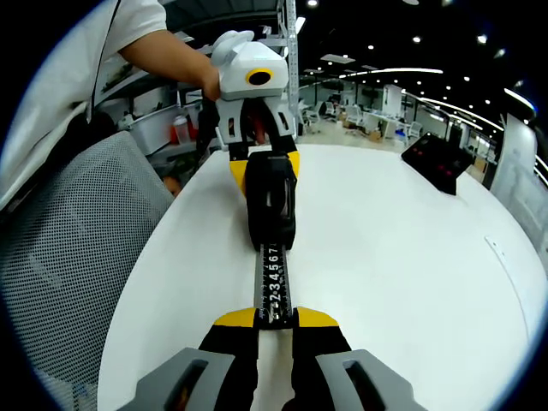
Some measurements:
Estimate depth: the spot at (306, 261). 18 cm
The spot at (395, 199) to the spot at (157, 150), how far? 134 cm
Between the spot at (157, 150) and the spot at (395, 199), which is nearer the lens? the spot at (395, 199)
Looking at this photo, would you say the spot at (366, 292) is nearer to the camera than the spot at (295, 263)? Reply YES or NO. YES
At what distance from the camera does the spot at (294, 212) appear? 18 cm
